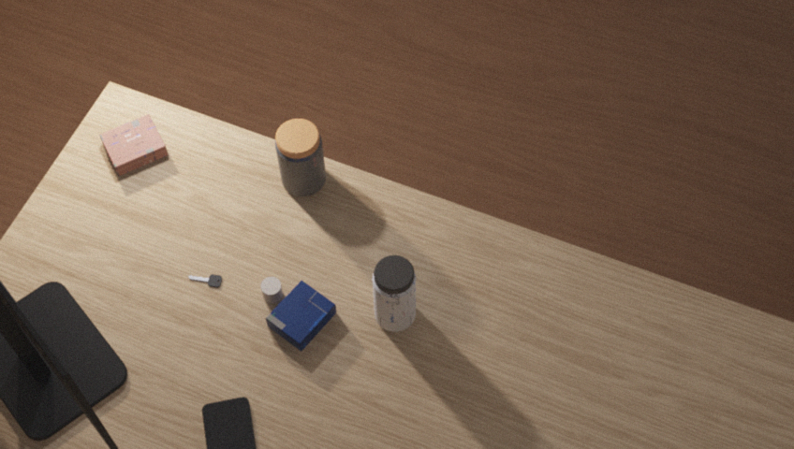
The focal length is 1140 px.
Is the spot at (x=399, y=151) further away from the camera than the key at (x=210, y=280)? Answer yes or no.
Yes
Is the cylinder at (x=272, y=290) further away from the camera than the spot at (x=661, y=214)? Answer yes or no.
No
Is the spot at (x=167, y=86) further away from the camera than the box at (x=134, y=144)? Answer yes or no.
Yes
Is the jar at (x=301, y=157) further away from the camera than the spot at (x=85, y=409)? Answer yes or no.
Yes
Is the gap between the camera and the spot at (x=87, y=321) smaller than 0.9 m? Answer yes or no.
No
